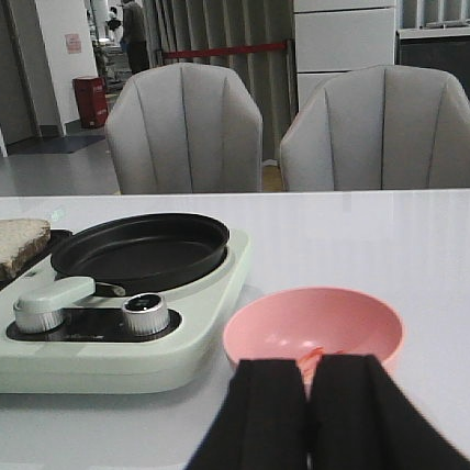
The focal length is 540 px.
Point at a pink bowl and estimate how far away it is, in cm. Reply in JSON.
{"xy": [290, 323], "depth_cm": 44.3}
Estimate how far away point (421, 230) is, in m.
0.732
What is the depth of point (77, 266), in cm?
52.2
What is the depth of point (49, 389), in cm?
39.8
